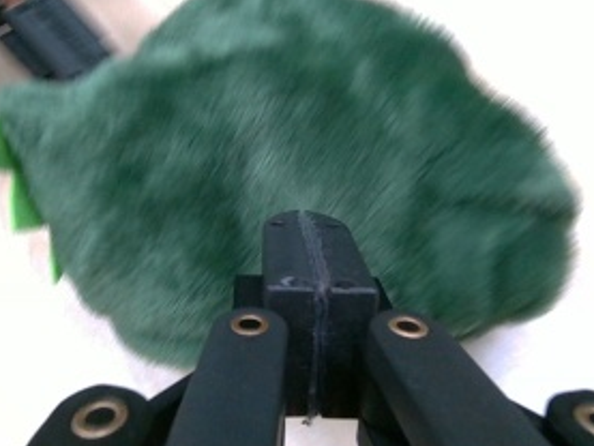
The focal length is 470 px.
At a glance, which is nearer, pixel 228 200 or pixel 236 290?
pixel 236 290

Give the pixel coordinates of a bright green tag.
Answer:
(16,187)

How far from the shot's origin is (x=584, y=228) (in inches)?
6.66

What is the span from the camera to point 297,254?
0.087 metres

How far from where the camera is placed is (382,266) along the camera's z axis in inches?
4.56

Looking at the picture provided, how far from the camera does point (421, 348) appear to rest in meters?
0.067

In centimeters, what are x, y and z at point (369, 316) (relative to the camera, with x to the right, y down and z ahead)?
(1.2, 1.5, 7.7)

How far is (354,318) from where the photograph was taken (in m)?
0.077

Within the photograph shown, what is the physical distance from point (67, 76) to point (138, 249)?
7.0 cm

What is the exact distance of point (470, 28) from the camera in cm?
22.7

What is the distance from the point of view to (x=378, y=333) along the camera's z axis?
0.230ft

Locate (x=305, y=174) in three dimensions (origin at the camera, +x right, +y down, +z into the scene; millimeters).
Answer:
(2, -13, 121)

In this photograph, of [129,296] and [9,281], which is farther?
[9,281]

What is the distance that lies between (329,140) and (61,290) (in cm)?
11.7

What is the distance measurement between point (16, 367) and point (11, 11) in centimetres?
12.4

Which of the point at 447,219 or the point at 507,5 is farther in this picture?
the point at 507,5

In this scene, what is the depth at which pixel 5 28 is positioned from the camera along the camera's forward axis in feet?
0.499
